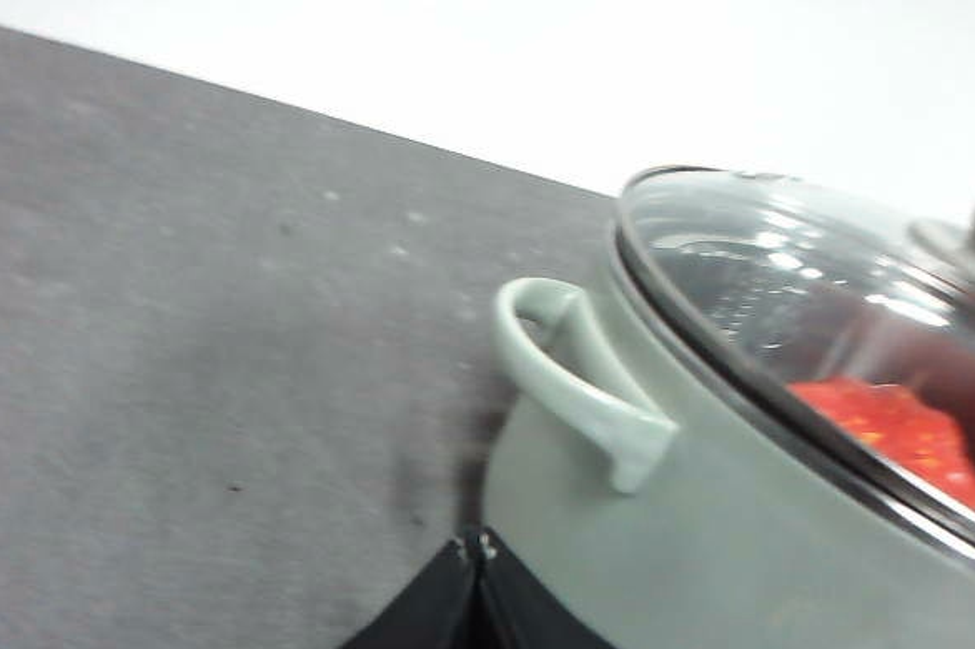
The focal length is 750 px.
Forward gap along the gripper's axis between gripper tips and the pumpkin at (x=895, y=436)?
Around 0.111 m
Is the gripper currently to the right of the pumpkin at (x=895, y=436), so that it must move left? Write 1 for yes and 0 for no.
0
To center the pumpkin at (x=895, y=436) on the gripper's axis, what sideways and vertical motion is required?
0.136 m to the right; 0.025 m down
